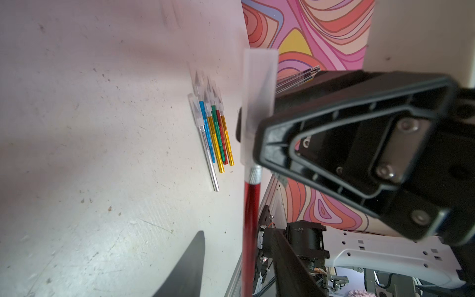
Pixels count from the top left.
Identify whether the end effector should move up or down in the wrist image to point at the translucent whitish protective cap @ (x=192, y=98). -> Up
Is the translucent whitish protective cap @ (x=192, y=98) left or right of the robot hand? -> Left
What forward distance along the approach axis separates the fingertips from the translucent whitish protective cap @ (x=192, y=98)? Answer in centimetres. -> ~18.2 centimeters
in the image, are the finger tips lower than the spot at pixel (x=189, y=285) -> No
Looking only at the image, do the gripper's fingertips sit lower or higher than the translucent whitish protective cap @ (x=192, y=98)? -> Lower
